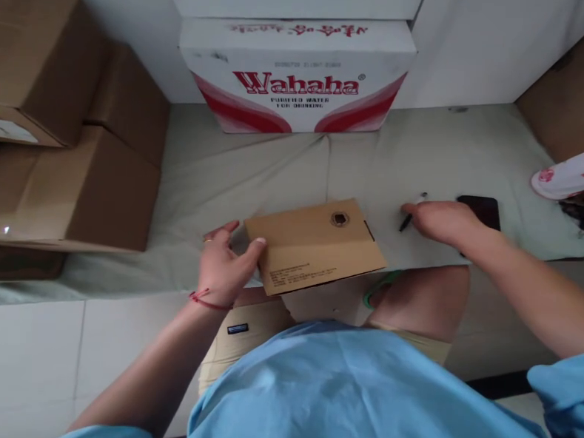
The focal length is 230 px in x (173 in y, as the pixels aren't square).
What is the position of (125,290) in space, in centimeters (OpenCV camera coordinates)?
(-27.6, 16.0, 42.3)

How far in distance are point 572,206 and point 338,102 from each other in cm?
55.1

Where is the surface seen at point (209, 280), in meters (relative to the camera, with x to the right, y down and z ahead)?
(-0.095, 0.097, 0.286)

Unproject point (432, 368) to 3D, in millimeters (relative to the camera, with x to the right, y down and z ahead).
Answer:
(161, 229, 235)

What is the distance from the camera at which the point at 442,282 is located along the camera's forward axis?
394mm

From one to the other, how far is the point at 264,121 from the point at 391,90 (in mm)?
242

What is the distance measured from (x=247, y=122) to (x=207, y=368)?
61.2 cm

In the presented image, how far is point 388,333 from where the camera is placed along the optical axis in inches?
14.15

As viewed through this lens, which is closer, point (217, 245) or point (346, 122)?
point (217, 245)

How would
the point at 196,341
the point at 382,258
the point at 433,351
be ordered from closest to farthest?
1. the point at 196,341
2. the point at 382,258
3. the point at 433,351

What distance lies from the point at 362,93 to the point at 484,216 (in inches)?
14.99

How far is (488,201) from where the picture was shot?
1.429 feet

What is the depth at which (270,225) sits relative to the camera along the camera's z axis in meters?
0.381

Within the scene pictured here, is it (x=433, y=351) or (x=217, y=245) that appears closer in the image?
(x=217, y=245)

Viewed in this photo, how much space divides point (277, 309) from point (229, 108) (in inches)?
20.74

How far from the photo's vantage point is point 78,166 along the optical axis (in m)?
0.333

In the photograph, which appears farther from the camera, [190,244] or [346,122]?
[346,122]

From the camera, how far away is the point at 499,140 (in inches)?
19.96

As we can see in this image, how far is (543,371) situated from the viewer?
20.5cm

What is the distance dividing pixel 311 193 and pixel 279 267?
20.6 centimetres

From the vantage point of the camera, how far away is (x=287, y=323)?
0.498m

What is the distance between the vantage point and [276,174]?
0.487 m

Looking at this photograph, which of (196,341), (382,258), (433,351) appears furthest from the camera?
(433,351)
